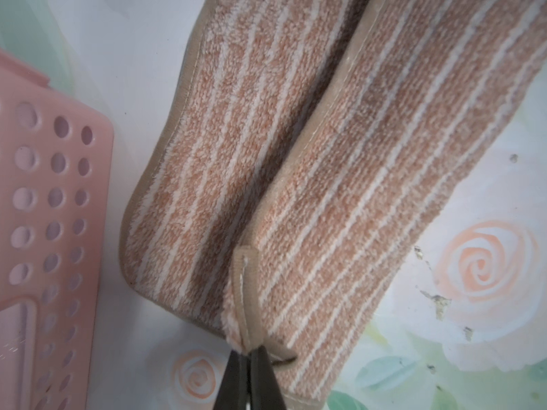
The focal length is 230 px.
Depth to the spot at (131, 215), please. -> 5.1in
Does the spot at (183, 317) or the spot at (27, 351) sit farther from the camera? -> the spot at (183, 317)
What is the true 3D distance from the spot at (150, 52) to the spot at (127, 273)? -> 4.8in
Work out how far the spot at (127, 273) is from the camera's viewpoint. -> 5.3in
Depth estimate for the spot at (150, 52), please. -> 4.9in
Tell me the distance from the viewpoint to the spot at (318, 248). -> 4.8in
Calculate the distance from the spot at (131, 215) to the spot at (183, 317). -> 2.6in
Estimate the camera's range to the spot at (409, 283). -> 5.3in
